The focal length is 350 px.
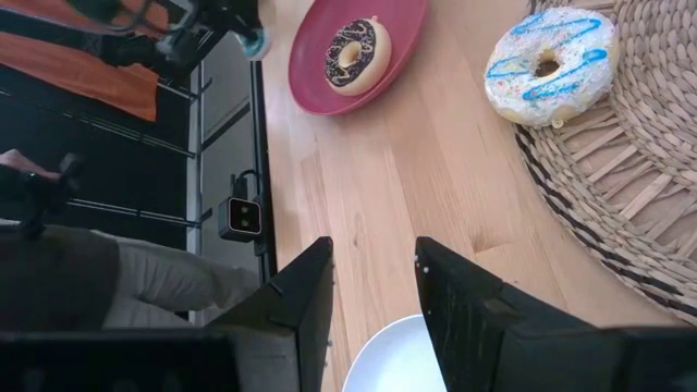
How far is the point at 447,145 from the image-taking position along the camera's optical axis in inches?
12.31

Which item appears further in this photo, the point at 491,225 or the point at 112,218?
the point at 112,218

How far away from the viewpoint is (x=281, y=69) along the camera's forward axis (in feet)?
1.738

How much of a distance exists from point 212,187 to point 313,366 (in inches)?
85.40

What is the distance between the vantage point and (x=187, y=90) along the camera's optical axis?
2383 mm

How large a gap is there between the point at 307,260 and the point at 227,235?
0.352m

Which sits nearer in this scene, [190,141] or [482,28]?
[482,28]

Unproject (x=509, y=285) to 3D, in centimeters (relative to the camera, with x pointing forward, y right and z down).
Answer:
(7.2, 3.3, 1.9)

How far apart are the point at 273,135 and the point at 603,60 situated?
15.28 inches

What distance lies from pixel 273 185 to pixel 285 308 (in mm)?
420

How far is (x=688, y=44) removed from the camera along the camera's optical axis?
0.213 metres

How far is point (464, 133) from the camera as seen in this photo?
0.304 m

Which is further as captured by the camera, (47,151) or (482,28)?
(47,151)

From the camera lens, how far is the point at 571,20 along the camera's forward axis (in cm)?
23.3

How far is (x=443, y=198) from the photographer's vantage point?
302 mm

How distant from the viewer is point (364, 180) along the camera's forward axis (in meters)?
0.367

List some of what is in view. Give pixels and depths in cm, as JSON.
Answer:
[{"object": "red plate", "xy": [402, 44], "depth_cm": 36.0}, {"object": "white plate", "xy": [394, 360], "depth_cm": 28.9}, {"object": "chocolate donut", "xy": [353, 51], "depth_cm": 38.2}, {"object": "cream-white donut", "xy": [550, 65], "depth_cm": 24.6}]

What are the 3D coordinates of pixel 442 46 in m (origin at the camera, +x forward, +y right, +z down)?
(0.341, 0.093, -0.144)
